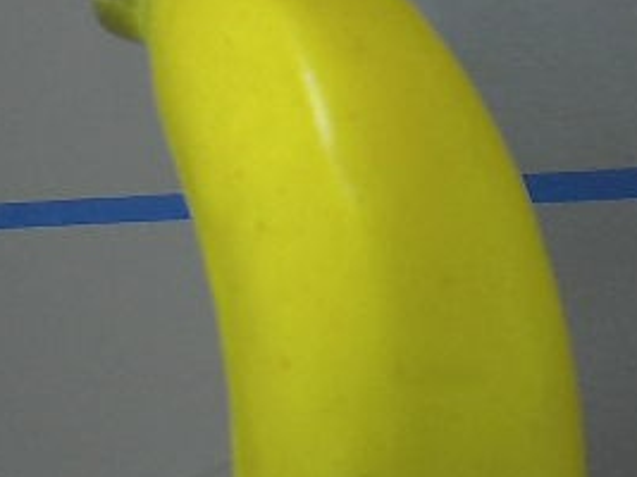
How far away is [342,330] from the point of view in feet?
0.417

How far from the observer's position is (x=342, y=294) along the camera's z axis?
0.128m

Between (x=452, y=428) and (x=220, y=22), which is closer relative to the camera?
(x=452, y=428)

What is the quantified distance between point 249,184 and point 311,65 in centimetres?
1.7

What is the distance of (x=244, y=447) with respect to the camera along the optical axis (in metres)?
0.138

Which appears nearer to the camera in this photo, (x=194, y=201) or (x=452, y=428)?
(x=452, y=428)

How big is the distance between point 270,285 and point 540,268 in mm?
33

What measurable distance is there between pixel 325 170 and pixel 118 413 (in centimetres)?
29.9

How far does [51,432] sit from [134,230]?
8.3 cm

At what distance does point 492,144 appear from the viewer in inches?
5.50

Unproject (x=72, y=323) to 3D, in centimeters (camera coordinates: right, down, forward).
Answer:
(-9.4, 3.2, 42.0)

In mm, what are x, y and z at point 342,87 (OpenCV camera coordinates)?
(3, -19, 135)

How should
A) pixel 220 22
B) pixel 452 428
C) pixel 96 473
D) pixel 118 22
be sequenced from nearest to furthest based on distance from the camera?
1. pixel 452 428
2. pixel 220 22
3. pixel 118 22
4. pixel 96 473

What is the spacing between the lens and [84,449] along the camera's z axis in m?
0.413

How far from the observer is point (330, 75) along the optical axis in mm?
136

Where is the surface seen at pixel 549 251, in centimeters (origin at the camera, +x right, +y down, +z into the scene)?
(7.8, 0.4, 37.3)

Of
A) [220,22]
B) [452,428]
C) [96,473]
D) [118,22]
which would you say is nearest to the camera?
[452,428]

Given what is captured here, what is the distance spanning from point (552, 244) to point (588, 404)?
5.4 cm

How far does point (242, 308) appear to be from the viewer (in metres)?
0.137

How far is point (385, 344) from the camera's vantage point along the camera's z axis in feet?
0.411

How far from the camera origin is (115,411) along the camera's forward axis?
411 millimetres
